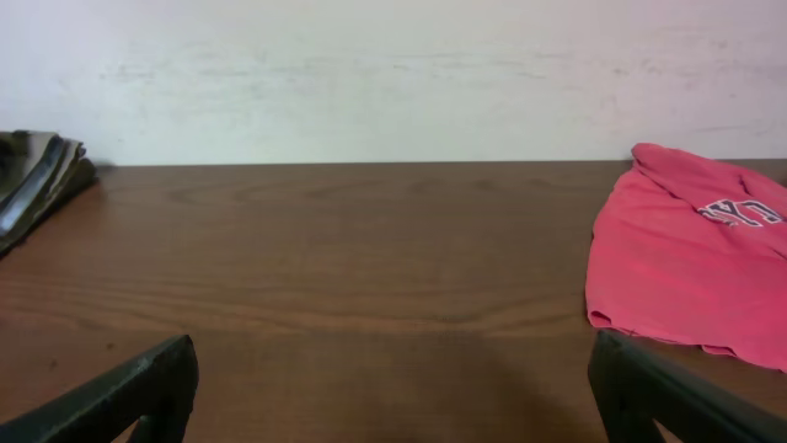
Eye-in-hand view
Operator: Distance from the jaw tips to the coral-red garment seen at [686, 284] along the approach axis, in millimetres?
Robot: 214 millimetres.
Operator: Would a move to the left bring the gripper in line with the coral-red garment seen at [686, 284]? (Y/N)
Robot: N.
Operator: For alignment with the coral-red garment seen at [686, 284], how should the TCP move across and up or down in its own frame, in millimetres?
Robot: Right 252 millimetres / down 120 millimetres.
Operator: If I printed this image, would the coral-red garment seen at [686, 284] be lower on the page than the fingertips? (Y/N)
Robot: N.
